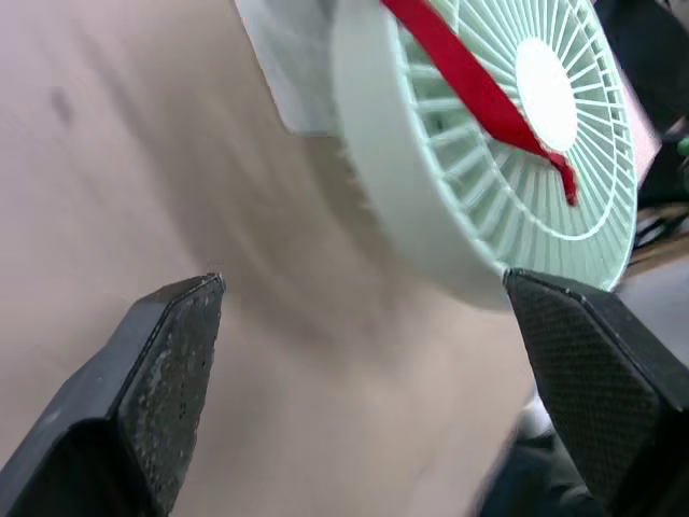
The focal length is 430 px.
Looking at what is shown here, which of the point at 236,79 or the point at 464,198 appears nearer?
the point at 464,198

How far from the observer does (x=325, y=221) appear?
161 mm

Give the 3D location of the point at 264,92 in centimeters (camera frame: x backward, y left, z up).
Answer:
(-16.1, 3.1, 6.3)

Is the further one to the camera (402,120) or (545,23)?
(545,23)

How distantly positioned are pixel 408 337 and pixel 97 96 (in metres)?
0.14

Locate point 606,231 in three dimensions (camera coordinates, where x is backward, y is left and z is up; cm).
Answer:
(-15.2, -9.4, 0.9)

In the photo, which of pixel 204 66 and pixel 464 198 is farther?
pixel 204 66

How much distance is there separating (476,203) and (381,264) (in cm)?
6.8

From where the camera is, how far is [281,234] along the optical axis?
0.481ft

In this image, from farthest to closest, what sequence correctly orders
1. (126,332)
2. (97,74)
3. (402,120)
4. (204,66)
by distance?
(204,66) > (97,74) > (402,120) > (126,332)

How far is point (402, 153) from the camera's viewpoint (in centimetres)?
10.3

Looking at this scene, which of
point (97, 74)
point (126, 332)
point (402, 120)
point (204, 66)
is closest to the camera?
point (126, 332)

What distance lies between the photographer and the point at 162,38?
0.456 ft

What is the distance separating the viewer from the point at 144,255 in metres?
0.12

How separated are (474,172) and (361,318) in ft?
0.23

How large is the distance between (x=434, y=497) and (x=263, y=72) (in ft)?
0.57

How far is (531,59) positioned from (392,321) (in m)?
0.10

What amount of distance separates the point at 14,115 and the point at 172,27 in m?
0.06

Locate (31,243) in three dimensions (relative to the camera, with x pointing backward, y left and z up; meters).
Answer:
(-0.101, 0.076, 0.003)

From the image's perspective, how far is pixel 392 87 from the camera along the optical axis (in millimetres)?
102

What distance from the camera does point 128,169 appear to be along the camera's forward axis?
0.395 feet

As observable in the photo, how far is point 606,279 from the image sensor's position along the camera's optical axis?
5.66 inches

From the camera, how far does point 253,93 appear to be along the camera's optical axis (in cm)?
15.8
